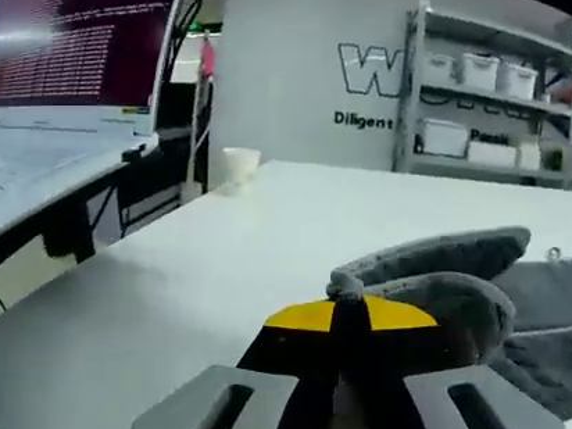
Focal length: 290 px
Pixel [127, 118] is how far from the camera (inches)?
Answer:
8 in.
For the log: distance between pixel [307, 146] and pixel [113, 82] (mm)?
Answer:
2450 mm.
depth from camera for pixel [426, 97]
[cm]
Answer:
224 cm.
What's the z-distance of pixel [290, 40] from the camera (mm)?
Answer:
2286 mm.
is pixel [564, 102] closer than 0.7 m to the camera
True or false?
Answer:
False.
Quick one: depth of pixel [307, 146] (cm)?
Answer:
256 cm.
